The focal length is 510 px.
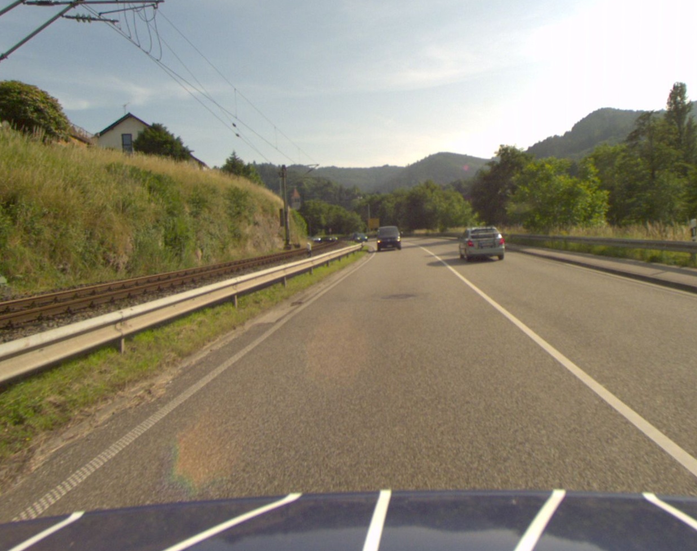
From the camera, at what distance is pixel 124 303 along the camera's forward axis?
34.8 feet

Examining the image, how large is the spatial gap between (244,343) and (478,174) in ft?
152

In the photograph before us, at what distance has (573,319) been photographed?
8.53m

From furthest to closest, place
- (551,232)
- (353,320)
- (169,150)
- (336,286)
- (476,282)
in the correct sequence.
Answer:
(169,150) > (551,232) > (336,286) > (476,282) > (353,320)

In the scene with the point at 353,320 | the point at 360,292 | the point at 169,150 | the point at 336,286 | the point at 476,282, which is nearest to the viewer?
the point at 353,320

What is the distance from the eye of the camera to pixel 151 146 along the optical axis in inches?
1917

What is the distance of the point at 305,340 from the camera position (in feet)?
27.4

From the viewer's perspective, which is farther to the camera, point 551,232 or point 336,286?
point 551,232

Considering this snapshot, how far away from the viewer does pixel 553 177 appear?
100.0 ft

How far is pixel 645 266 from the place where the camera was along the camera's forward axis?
48.7 feet

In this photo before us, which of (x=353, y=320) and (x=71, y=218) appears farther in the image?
(x=71, y=218)

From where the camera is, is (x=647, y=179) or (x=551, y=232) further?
(x=647, y=179)

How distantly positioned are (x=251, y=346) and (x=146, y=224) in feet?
47.7

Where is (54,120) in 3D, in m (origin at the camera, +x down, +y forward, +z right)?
(-8.45, 28.55, -15.78)

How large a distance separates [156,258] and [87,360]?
16110 millimetres

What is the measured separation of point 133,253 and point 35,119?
14.2 metres

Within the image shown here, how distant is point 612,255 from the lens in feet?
59.6

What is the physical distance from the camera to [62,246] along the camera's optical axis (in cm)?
1567

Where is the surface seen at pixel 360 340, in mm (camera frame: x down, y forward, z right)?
(991, 8059, 223)

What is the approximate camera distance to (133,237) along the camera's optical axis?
19597 mm

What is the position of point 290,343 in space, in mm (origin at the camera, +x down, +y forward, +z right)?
(1024, 8195, -856)

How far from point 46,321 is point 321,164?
39471 mm

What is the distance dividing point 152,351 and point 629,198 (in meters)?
56.8
